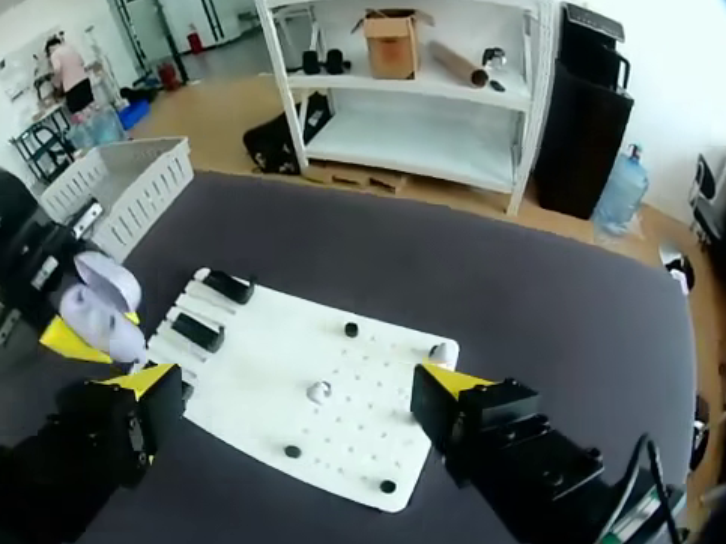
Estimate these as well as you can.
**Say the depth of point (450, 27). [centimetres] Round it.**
118 centimetres

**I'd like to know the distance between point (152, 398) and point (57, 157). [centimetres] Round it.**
340 centimetres

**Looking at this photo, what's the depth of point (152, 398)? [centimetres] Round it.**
7 centimetres

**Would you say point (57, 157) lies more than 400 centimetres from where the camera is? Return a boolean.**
false

